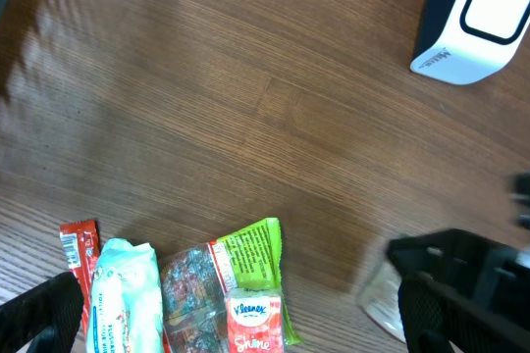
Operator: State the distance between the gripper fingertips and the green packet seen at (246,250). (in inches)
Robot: 8.8
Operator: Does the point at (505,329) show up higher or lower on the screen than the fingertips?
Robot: Lower.
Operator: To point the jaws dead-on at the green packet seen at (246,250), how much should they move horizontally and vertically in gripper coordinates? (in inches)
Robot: 0.2 to the right, 5.2 down
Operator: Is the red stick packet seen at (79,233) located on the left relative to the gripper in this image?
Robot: Yes.
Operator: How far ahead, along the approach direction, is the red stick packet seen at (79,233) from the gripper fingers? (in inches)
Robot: 7.2
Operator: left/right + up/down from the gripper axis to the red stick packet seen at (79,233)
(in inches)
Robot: 6.3 to the left, 4.5 down
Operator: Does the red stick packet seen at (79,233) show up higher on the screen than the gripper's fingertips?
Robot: Yes.
